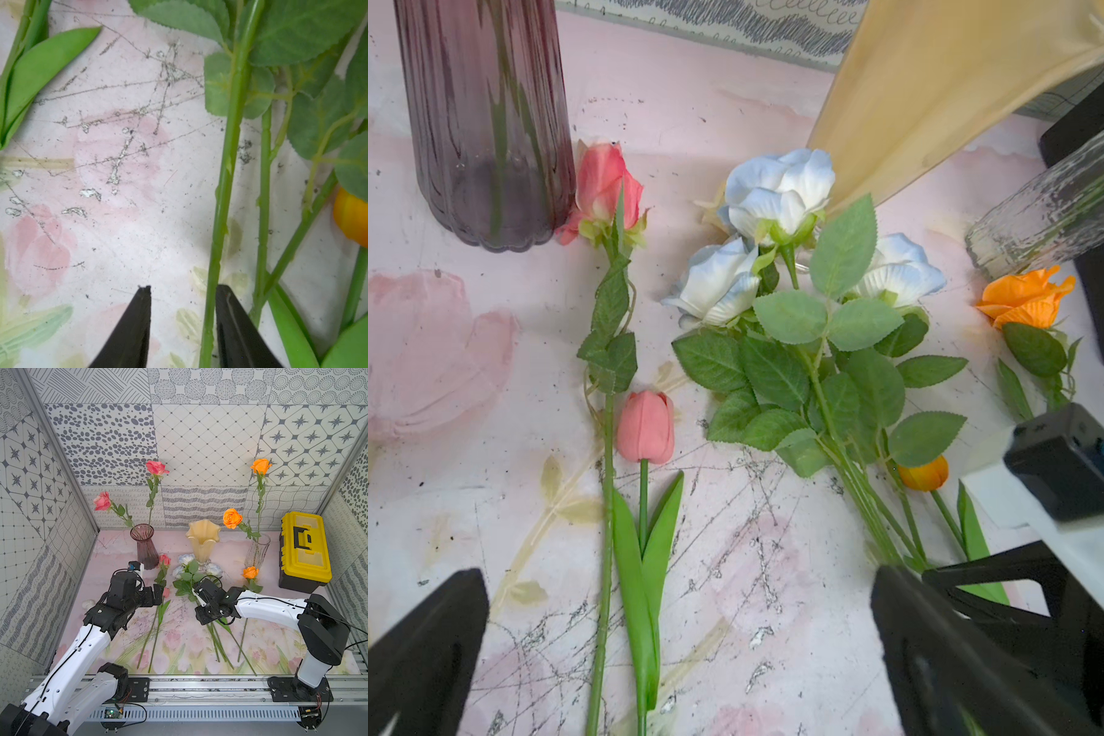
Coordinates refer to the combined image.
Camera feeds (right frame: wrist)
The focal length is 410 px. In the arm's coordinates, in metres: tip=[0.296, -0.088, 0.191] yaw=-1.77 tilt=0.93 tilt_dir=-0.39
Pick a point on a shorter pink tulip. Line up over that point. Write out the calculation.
Shorter pink tulip: pixel (645, 424)
Where the gripper would land: (606, 576)
Error right in the picture ≈ 0.015 m
Error up in the picture ≈ 0.078 m
Picture right, in the arm's axes = (cos(yaw), sin(yaw)) = (cos(-1.77), sin(-1.77)) = (-0.198, -0.980)
Picture up, in the arm's axes = (-sin(yaw), cos(yaw)) = (0.980, -0.198)
Move = error right · picture right + error up · picture up = 0.015 · (-0.198, -0.980) + 0.078 · (0.980, -0.198) = (0.073, -0.030) m
Target = tip + move = (0.296, -0.088) + (0.073, -0.030) = (0.369, -0.118) m
Length of the move = √(0.073² + (-0.030)²) = 0.079 m
Lined up to begin with (within 0.02 m)? 0.079 ≥ 0.02, so no
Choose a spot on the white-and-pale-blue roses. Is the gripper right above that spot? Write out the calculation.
White-and-pale-blue roses: pixel (778, 191)
Where the gripper would land: (606, 576)
Error right in the picture ≈ 0.081 m
Error up in the picture ≈ 0.203 m
Picture right, in the arm's axes = (cos(yaw), sin(yaw)) = (cos(-1.77), sin(-1.77)) = (-0.198, -0.980)
Picture up, in the arm's axes = (-sin(yaw), cos(yaw)) = (0.980, -0.198)
Move = error right · picture right + error up · picture up = 0.081 · (-0.198, -0.980) + 0.203 · (0.980, -0.198) = (0.183, -0.120) m
Target = tip + move = (0.296, -0.088) + (0.183, -0.120) = (0.479, -0.208) m
Length of the move = √(0.183² + (-0.120)²) = 0.219 m
Lined up (within 0.02 m)? 0.219 ≥ 0.02, so no
